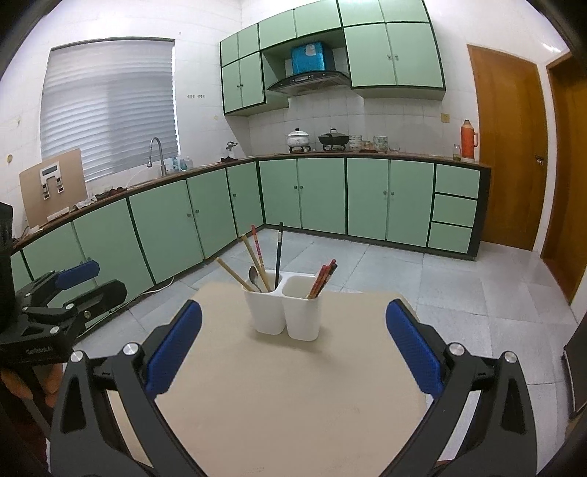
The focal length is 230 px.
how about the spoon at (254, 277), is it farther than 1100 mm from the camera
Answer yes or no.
no
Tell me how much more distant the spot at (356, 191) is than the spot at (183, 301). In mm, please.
433
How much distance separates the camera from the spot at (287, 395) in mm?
312
